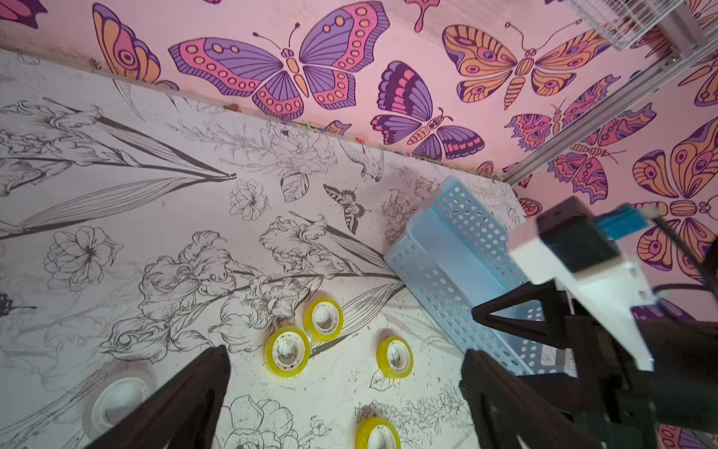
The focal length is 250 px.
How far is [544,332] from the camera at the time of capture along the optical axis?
0.185 metres

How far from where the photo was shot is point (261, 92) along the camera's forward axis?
17.67 inches

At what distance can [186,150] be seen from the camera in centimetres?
35.6

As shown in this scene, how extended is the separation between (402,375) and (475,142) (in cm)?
54.8

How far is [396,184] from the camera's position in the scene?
52.1cm

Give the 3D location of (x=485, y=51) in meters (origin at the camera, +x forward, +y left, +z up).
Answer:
(0.455, -0.252, 0.286)

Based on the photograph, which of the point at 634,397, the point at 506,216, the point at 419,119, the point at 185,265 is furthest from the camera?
the point at 506,216

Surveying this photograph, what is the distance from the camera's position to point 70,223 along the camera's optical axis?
258 mm

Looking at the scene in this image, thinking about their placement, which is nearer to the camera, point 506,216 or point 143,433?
point 143,433

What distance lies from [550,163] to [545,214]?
27.21 inches

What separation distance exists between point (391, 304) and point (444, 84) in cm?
40.4

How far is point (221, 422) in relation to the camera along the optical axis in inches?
9.25

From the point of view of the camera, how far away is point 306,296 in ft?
1.075

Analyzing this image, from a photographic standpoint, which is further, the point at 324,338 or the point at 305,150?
the point at 305,150

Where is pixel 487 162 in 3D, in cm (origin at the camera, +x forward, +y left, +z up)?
(70.8, -39.7, 15.2)

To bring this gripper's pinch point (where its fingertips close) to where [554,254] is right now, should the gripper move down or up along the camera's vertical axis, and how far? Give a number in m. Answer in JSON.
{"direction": "up", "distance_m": 0.031}

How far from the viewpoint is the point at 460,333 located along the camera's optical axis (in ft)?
1.213

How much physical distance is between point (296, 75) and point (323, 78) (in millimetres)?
47

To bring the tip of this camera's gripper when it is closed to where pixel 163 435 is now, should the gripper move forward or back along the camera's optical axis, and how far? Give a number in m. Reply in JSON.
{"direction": "back", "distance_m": 0.030}

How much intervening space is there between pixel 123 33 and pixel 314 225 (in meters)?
0.366

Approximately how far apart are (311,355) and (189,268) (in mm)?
169

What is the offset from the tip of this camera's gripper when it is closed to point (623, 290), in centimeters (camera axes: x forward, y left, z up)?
(4.9, -15.9, 1.2)

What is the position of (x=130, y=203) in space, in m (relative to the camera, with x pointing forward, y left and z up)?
(0.292, 0.251, 0.018)

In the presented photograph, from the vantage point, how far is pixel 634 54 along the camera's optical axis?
50.9 centimetres

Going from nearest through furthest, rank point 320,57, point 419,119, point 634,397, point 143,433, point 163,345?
point 143,433 → point 634,397 → point 163,345 → point 320,57 → point 419,119

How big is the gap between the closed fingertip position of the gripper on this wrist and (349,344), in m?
0.247

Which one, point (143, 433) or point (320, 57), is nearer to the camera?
point (143, 433)
